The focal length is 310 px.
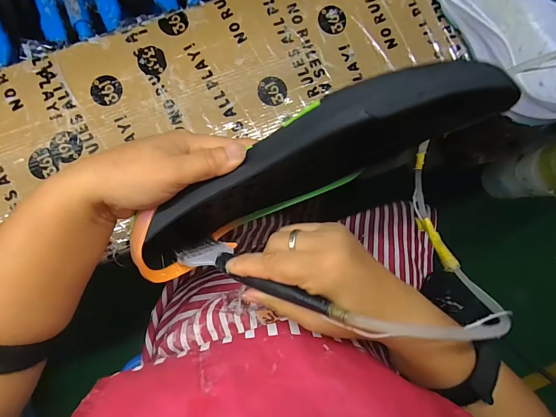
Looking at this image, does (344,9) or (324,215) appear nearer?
(344,9)

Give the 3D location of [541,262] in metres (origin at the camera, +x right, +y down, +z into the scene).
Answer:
(1.111, 0.231, 1.409)

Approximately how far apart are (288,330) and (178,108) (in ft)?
0.850

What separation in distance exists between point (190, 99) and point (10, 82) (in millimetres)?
195

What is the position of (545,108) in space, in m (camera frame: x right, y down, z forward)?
(0.274, -0.103, 0.342)

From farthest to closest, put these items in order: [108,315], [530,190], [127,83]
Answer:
[530,190] > [108,315] > [127,83]

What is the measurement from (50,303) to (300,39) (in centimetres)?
35.4

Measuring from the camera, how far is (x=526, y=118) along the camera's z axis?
355 mm

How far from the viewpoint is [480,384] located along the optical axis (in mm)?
239

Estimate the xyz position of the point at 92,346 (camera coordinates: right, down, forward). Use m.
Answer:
(-0.238, 0.177, 0.386)

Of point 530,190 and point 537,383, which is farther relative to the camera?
point 537,383

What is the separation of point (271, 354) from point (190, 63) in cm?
31.1

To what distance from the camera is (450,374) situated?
23.6 cm

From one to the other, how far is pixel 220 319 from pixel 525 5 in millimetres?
476

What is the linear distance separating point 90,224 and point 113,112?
0.184 meters

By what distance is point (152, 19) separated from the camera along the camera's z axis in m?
0.350

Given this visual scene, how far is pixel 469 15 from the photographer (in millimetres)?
360

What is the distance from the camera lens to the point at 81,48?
0.336 m

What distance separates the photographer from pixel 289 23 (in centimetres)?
36.4

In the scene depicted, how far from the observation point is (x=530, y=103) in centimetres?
34.1

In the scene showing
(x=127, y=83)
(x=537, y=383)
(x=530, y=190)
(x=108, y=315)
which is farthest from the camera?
(x=537, y=383)

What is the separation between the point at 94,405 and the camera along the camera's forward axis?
0.613 feet

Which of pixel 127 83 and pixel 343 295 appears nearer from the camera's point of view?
pixel 343 295
